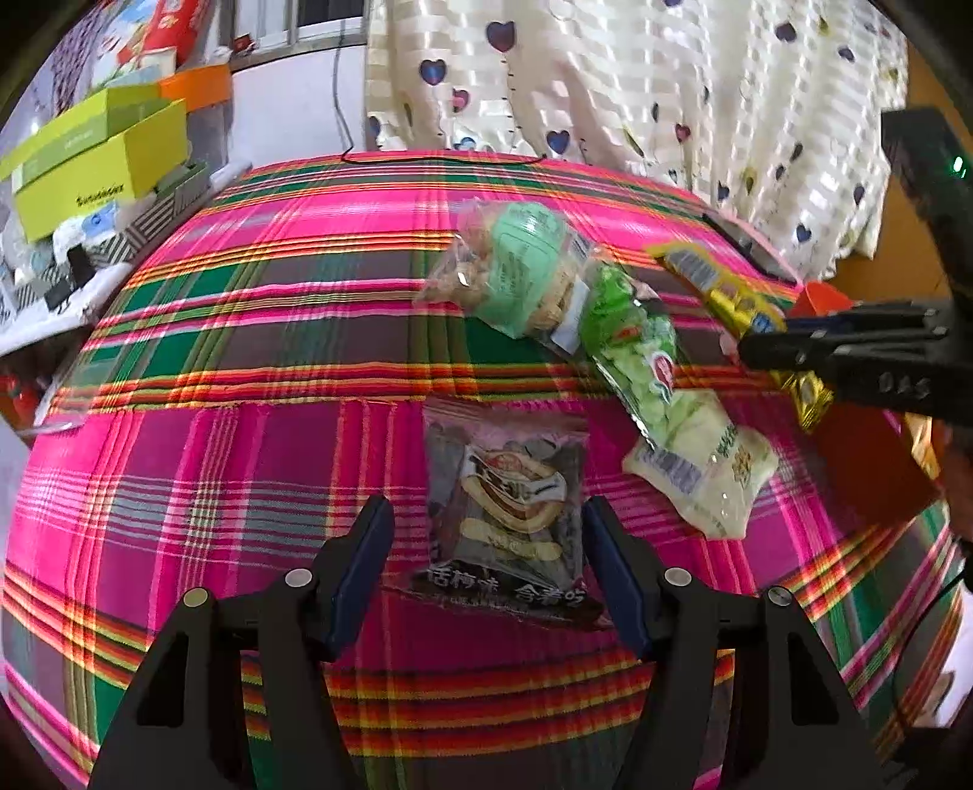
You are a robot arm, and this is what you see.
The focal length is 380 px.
required jaw opening for the green label at pixel (528,234) - 2.8cm
closer to camera (the green label at pixel (528,234) vs the dark snack bag at pixel (505,503)) - the dark snack bag
straight-line distance the plaid cloth at pixel (272,355) to the dark snack bag at pixel (505,503) - 14.2cm
